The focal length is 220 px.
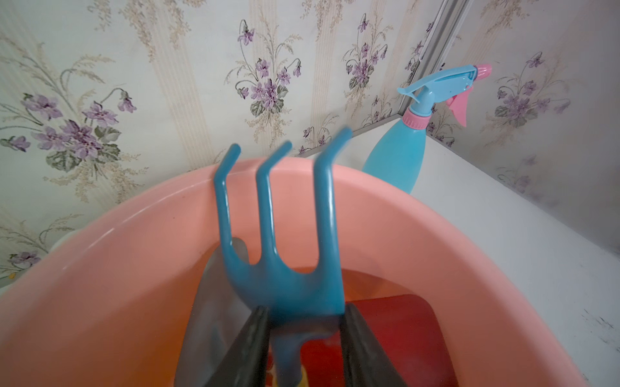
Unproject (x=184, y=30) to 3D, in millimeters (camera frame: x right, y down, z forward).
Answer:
(-128, -158, 229)

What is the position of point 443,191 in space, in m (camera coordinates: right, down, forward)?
(0.258, 0.001, 0.410)

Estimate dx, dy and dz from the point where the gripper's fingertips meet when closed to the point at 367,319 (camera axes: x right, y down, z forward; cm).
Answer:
(3.7, 2.2, 3.6)

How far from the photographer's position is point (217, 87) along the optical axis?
0.281m

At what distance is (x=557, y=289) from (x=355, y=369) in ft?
1.376

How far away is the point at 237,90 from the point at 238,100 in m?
0.013

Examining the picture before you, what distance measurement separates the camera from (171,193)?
114mm

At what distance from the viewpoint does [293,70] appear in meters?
0.337

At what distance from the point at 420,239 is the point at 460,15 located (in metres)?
0.577

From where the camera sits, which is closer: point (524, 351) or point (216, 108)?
point (524, 351)

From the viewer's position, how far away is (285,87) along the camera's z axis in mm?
345

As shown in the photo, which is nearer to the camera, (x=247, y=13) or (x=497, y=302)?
(x=497, y=302)

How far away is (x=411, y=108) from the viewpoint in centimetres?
27.2

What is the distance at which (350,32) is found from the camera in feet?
1.200

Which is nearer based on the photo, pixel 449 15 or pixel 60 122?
pixel 60 122

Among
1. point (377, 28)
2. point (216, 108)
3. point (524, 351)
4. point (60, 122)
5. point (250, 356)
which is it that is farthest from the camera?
point (377, 28)

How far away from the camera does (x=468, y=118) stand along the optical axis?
21.08 inches

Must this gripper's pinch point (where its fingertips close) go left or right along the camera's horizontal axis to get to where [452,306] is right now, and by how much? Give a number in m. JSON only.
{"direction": "right", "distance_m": 0.079}

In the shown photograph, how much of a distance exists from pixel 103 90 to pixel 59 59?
0.035m

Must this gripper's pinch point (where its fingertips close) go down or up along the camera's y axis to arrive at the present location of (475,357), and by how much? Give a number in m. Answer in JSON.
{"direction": "down", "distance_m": 0.027}

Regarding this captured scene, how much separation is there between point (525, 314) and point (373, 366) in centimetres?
8.2

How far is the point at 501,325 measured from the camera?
98 millimetres

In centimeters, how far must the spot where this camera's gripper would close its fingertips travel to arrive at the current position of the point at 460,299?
8.2

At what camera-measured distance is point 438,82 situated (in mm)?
245

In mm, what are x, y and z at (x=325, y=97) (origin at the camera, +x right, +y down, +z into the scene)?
(37, -165, 408)

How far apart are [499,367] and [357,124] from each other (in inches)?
18.78

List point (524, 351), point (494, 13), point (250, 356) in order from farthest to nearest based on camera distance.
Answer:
point (494, 13)
point (524, 351)
point (250, 356)
